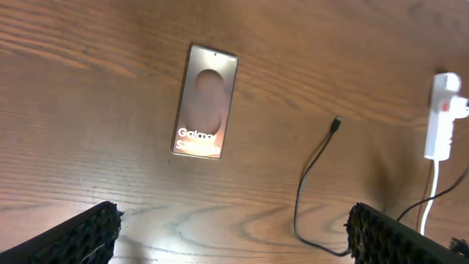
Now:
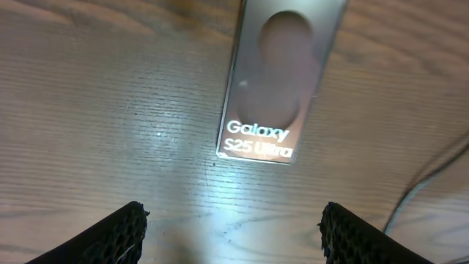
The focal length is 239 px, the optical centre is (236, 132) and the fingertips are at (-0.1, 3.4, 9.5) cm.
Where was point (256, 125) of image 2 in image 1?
[196, 131]
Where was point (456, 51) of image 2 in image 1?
[299, 95]
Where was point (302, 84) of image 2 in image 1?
[221, 108]
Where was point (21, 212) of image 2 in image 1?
[8, 206]
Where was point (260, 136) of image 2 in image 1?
[199, 138]
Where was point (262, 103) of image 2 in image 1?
[199, 118]
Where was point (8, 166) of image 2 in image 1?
[10, 163]
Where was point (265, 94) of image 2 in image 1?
[200, 112]
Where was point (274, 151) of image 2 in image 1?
[208, 149]
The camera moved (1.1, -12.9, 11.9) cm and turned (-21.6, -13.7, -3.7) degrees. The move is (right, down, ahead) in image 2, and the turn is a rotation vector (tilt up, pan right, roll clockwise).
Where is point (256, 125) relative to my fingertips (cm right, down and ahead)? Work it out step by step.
Match in image 1: (196, 131)
Lens distortion: small
With the camera's turn undone = (196, 131) rotated by (21.6, 13.7, 3.7) degrees = (257, 35)
Parallax in y = 35 - 125 = -90 px
Pixels from centre = 35 - 132 = -97 px
Depth = (focal length * move down - pixels from centre * move ahead) / parallax = (239 * (-12.9) - (-97) * 11.9) / (-90) = (-3083.1 - (-1154.3)) / (-90) = -1928.8 / (-90) = 21.4 cm
Right of the camera = (x - centre x) * depth / focal length = (256 - 236) * 21.4 / 239 = 1.8 cm
Down from the camera = (y - centre y) * depth / focal length = (125 - 132) * 21.4 / 239 = -0.6 cm
From the fingertips = (right, down, depth) - fingertips = (1.8, -0.6, 21.4) - (-0.1, 3.4, 9.5) = (1.9, -4.0, 11.9) cm
Would the fingertips close on that exact spot? no
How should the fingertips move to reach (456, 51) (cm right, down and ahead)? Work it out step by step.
Match in image 1: (299, 95)
Lens distortion: small
With the camera's turn undone = (299, 95) rotated by (21.6, 13.7, 3.7) degrees = (388, -11)
Parallax in x = 388 - 456 = -68 px
Pixels from centre = 388 - 236 = 152 px
Depth = (focal length * move right - pixels from centre * move ahead) / parallax = (239 * 1.1 - 152 * 11.9) / (-68) = (262.9 - 1808.8) / (-68) = -1545.9 / (-68) = 22.7 cm
Right of the camera: about 21.2 cm
Down from the camera: about -7.8 cm
From the fingertips = (right, down, depth) - fingertips = (21.2, -7.8, 22.7) - (-0.1, 3.4, 9.5) = (21.3, -11.2, 13.2) cm
Would the fingertips close on that exact spot? no
